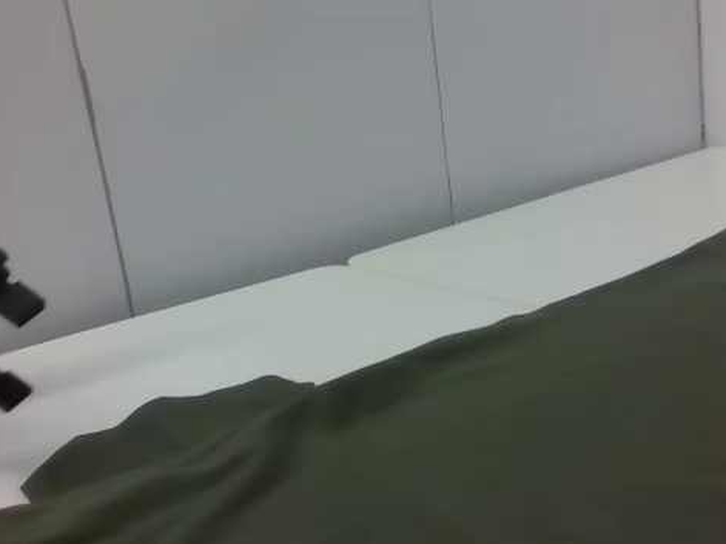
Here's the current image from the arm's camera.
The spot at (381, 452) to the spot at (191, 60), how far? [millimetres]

Roughly 558 mm in a straight line.

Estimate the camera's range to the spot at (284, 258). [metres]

About 1.012 m.

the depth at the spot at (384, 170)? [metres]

I'd say 1.058 m.

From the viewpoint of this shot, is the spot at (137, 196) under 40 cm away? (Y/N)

N

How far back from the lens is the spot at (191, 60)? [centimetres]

Around 92.5 cm.

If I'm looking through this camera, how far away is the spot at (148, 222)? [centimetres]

The camera is 93.0 cm from the spot at (148, 222).

